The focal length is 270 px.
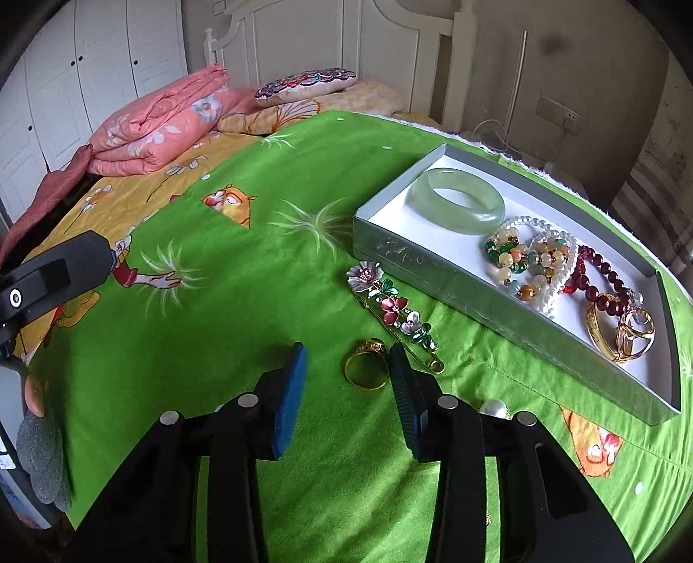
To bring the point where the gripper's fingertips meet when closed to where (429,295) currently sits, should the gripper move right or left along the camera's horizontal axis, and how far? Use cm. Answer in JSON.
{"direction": "right", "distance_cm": 4.6}

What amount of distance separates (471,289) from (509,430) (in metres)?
0.08

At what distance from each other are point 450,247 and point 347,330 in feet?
0.31

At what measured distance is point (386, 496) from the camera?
3.41 inches

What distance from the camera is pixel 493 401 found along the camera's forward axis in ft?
0.34

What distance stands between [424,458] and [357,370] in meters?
0.06

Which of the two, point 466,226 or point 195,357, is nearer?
point 195,357

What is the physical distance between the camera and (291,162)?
0.834 ft

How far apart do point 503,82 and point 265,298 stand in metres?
1.01

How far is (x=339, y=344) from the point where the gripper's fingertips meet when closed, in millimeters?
10

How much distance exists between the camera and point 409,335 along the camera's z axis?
0.440 ft

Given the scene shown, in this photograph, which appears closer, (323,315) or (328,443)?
(328,443)

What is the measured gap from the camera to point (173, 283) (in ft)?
0.51

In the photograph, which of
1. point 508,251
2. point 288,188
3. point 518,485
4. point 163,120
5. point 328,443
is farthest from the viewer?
point 163,120

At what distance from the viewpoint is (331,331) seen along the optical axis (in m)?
0.14

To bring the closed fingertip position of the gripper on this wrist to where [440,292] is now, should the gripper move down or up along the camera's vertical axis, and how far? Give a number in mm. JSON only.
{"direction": "up", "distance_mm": 33}

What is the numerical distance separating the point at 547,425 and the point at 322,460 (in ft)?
0.39

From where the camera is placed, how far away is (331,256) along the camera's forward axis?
0.557 feet

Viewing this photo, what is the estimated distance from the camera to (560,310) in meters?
0.14

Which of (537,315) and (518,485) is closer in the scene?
(518,485)

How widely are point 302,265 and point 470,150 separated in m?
0.28

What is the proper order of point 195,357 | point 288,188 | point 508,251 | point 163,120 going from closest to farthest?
point 195,357 → point 508,251 → point 288,188 → point 163,120

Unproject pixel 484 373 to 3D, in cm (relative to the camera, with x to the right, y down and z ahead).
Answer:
(7.1, 4.5, 12.1)

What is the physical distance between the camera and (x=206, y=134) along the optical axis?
0.80 meters

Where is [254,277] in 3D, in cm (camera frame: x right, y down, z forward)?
(-5.8, -0.5, 15.8)

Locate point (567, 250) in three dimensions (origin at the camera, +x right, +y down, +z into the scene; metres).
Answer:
(0.160, -0.026, 0.146)

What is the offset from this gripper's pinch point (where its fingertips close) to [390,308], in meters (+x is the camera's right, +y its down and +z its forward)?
(0.020, -0.025, 0.008)
